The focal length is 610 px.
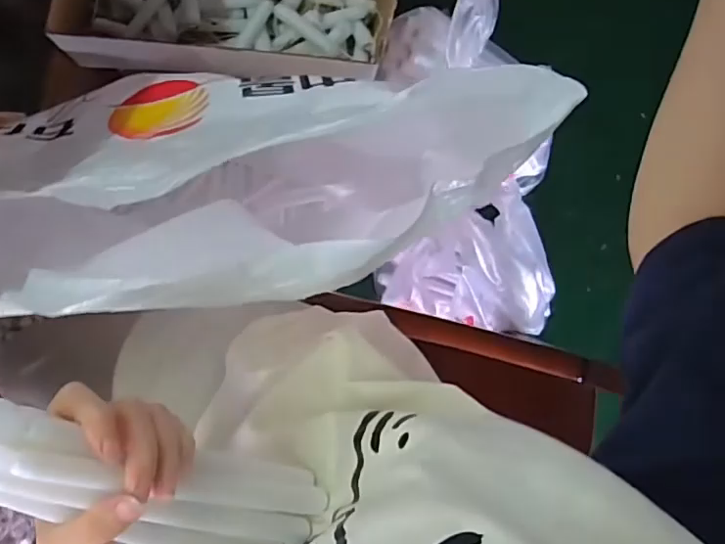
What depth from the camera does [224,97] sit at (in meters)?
0.486

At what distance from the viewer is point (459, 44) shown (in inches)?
29.43

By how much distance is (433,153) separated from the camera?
25.39 inches

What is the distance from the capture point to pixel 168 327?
1.738 feet

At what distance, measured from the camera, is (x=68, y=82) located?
2.058 ft

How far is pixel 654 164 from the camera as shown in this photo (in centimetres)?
28.8
